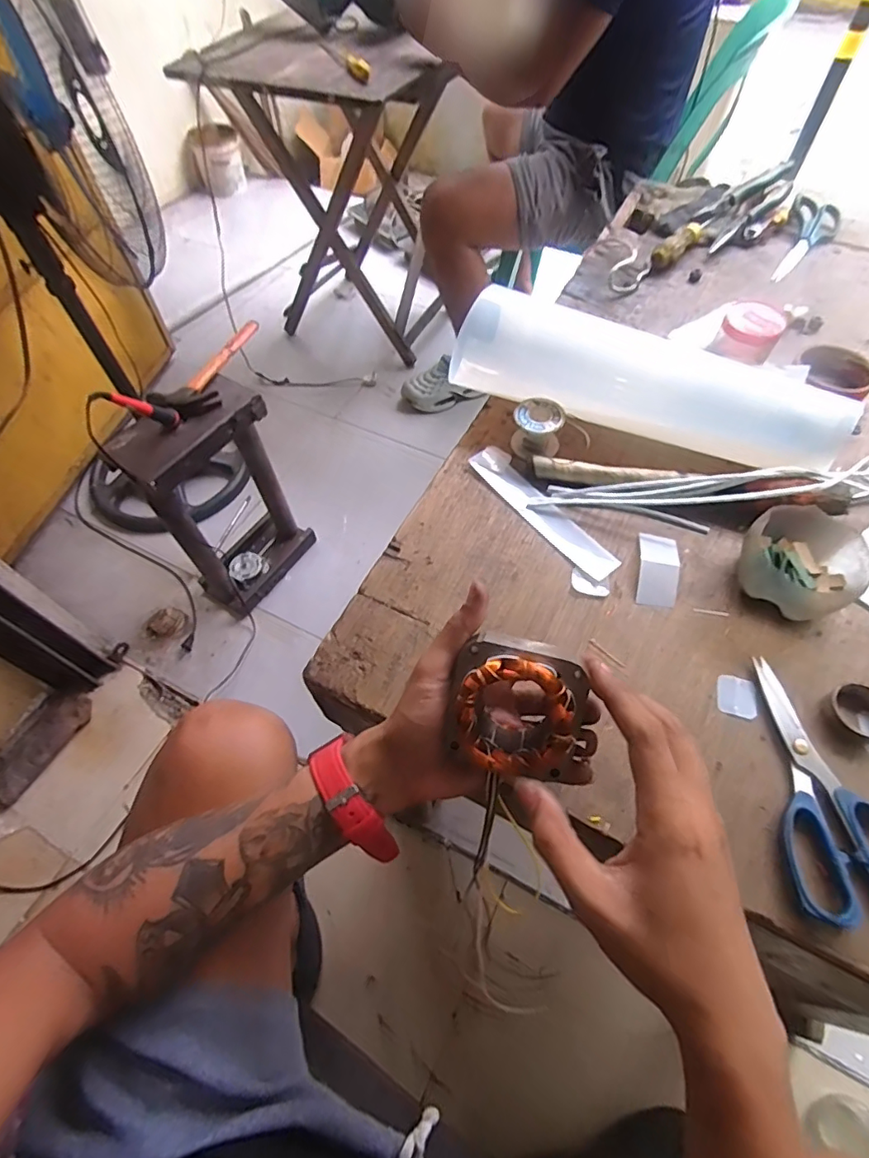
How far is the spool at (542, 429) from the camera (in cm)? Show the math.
Edges: (527, 399), (527, 460)
Actual size ≈ 6.3 cm
Size in pixels = 460 − 399 = 61 px
Focal length ≈ 530 px
Distance = focal length × actual size / size in pixels = 530 × 6.3 / 61 = 54.7 cm
